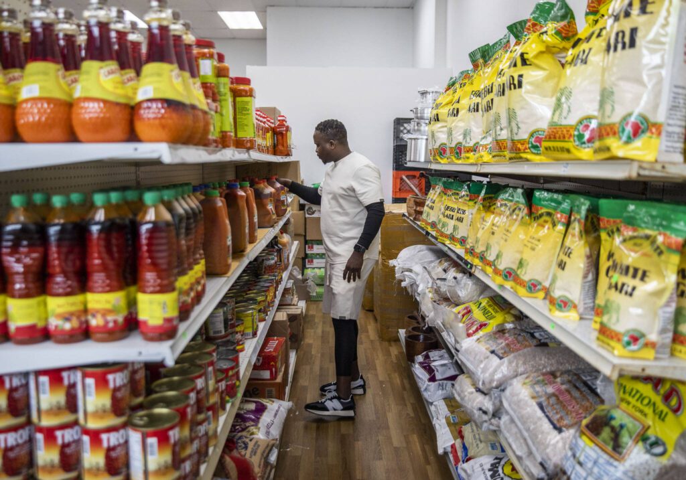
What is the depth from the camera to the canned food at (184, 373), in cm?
152.3
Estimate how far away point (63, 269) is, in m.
1.153
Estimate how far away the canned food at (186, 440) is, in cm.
135.2
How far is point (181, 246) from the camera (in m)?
1.325
